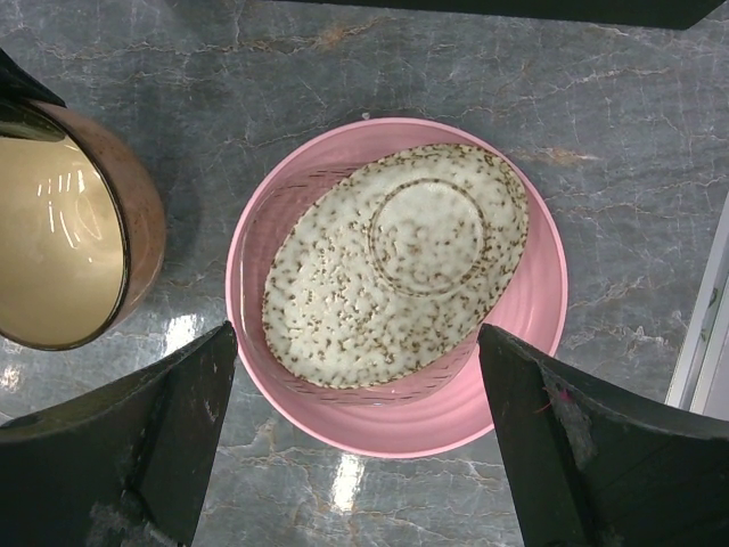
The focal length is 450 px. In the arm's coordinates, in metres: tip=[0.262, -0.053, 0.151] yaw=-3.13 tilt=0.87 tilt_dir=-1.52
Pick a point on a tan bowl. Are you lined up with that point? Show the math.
Tan bowl: at (82, 213)
Spot straight below the gripper: (366, 309)
Offset right in the image ≈ -0.180 m
Offset up in the image ≈ 0.060 m
Image right, in the arm's axes = (cos(yaw), sin(yaw)) = (cos(-3.13), sin(-3.13)) = (-1.000, -0.012)
Image up, in the arm's axes = (-sin(yaw), cos(yaw)) = (0.012, -1.000)
Move = offset right · image right + offset up · image up = -0.180 · (-1.000, -0.012) + 0.060 · (0.012, -1.000) = (0.181, -0.058) m
New position = tip + move = (0.262, -0.053) + (0.181, -0.058) = (0.443, -0.111) m
Distance to move = √(0.181² + (-0.058)²) = 0.190 m
Lined up (within 0.02 m)? 0.190 ≥ 0.02, so no
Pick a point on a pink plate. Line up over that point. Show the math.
Pink plate: at (436, 424)
Spot straight below the gripper: (366, 309)
Offset right in the image ≈ 0.043 m
Offset up in the image ≈ -0.073 m
Image right, in the arm's axes = (cos(yaw), sin(yaw)) = (cos(-3.13), sin(-3.13)) = (-1.000, -0.012)
Image up, in the arm's axes = (-sin(yaw), cos(yaw)) = (0.012, -1.000)
Move = offset right · image right + offset up · image up = 0.043 · (-1.000, -0.012) + (-0.073) · (0.012, -1.000) = (-0.044, 0.072) m
New position = tip + move = (0.262, -0.053) + (-0.044, 0.072) = (0.218, 0.019) m
Distance to move = √((-0.044)² + 0.072²) = 0.084 m
Already lined up (within 0.02 m)? 0.084 ≥ 0.02, so no
